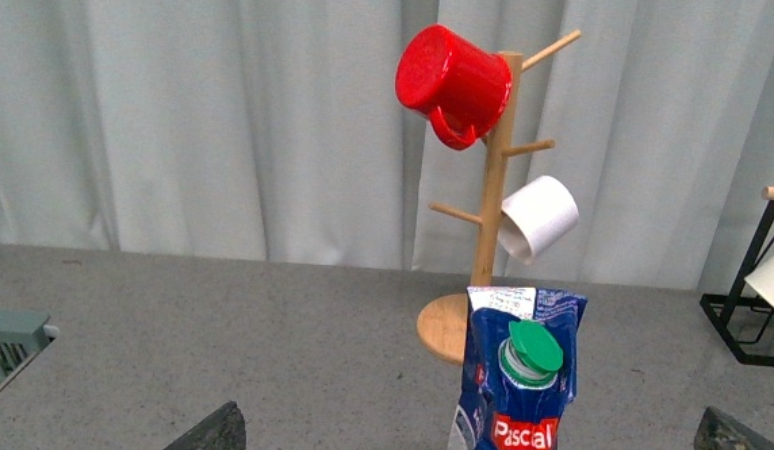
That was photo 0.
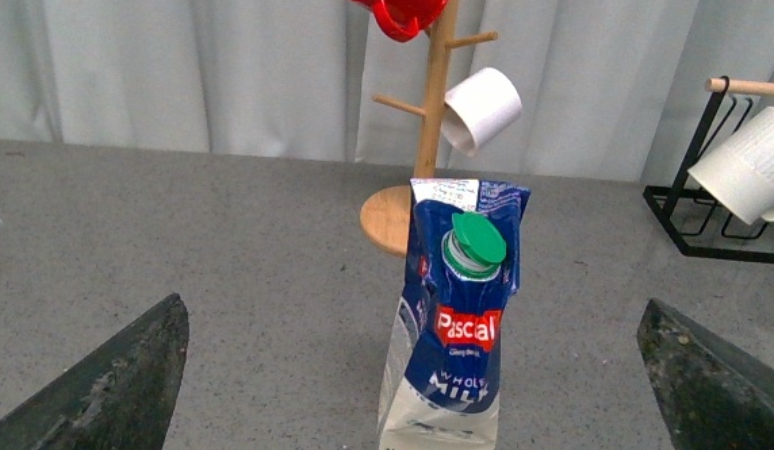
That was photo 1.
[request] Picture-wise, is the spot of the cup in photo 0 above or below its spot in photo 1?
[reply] Below.
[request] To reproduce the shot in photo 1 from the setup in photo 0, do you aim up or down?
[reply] Down.
